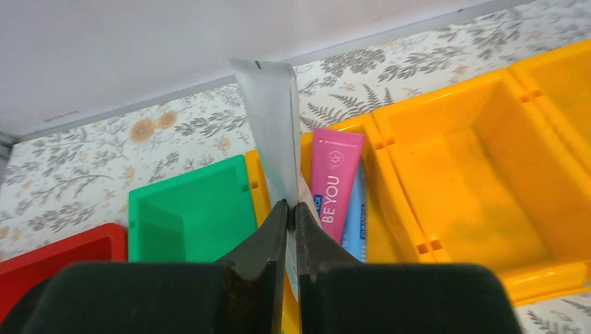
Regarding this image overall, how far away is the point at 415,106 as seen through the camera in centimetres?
26.0

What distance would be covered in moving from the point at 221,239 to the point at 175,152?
0.473 feet

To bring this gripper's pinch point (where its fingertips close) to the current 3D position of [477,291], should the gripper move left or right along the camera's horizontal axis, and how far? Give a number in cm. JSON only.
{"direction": "right", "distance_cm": 2.2}

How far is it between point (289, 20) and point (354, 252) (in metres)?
0.288

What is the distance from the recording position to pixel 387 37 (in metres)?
0.396

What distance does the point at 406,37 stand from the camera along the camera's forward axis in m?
0.389

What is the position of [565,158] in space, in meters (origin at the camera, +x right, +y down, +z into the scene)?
(0.195, -0.009, 0.215)

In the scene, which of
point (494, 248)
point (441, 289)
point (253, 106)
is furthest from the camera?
point (494, 248)

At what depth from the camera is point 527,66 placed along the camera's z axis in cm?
24.8

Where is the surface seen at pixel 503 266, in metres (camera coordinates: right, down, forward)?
(0.183, 0.086, 0.263)

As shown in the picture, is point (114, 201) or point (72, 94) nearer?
point (114, 201)

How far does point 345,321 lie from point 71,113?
1.846 ft

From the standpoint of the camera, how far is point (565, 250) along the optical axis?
0.783 ft

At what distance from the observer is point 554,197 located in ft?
0.761

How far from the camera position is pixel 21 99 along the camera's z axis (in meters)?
0.420

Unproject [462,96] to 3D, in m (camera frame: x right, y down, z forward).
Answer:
(0.144, -0.065, 0.260)

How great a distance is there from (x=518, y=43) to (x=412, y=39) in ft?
0.389

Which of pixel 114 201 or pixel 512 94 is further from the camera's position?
pixel 114 201

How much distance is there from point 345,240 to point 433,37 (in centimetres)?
28.7

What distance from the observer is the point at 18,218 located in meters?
0.416

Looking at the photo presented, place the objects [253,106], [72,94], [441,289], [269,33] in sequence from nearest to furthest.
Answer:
[441,289]
[253,106]
[269,33]
[72,94]

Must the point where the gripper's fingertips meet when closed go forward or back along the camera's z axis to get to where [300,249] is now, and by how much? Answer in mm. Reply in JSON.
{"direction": "back", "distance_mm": 60}

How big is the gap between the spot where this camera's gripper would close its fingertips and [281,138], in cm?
3.5

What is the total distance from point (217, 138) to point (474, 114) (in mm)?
297

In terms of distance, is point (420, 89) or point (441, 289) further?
point (420, 89)

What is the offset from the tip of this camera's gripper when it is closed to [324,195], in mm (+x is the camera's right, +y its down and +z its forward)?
(26, 3, 110)

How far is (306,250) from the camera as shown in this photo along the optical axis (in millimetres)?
87
